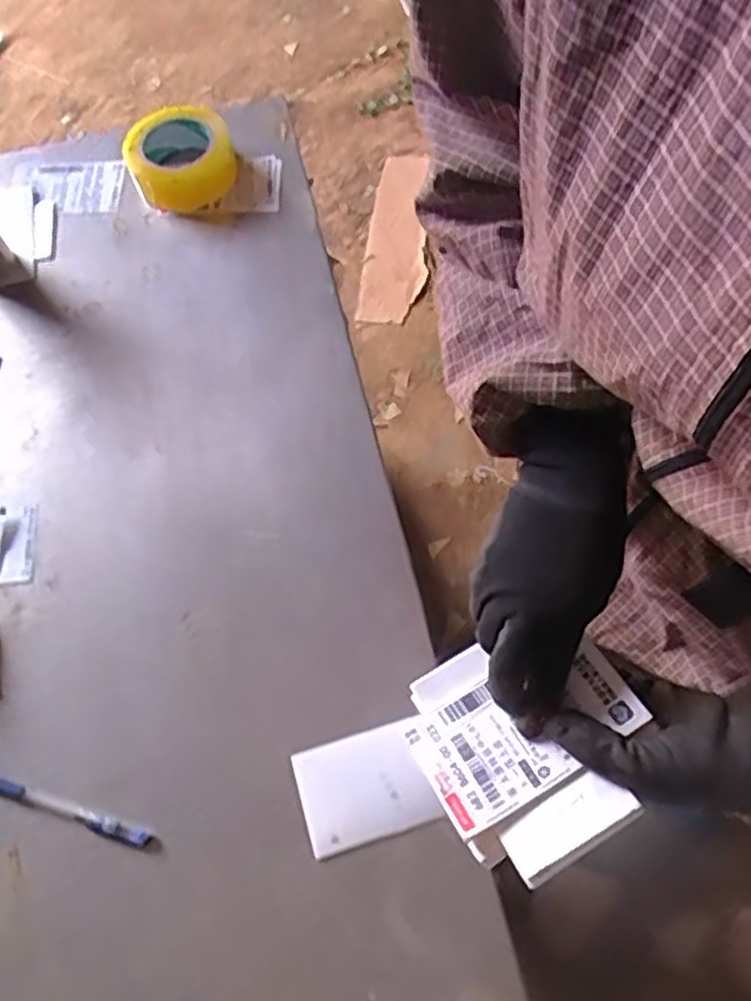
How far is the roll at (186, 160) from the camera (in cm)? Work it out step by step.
Opposite edges: (123, 160), (238, 161)
Physical size ~ 12.5 cm
Apparent size = sqrt((238 - 123)**2 + (161 - 160)**2) = 115 px
Focal length ~ 760 px
Depth = focal length * physical size / apparent size = 760 * 12.5 / 115 = 82.6 cm
